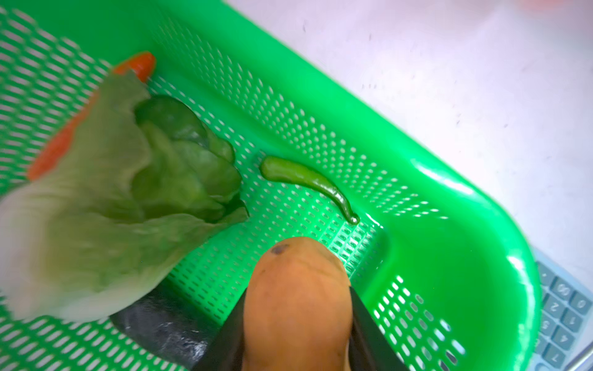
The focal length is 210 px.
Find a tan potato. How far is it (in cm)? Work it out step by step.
Pixel: (295, 273)
Endpoints: (244, 304), (351, 304)
Size in the image = 351 - 244 = 107 px
Actual size ~ 3.8 cm
Depth = focal length * actual size / size in the image = 210 * 3.8 / 107 = 7.5 cm
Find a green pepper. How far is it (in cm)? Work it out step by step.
Pixel: (308, 183)
Endpoints: (263, 160), (350, 206)
Size in the image = sqrt((350 - 263)**2 + (206 - 160)**2) = 98 px
Actual size ~ 8.8 cm
Depth = focal length * actual size / size in the image = 210 * 8.8 / 98 = 18.9 cm
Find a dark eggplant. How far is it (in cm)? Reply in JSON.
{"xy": [164, 321], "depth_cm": 17.5}
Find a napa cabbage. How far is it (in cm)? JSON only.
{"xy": [112, 192], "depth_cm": 10.2}
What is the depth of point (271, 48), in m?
0.104
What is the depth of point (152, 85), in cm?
19.9
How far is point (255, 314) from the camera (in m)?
0.069
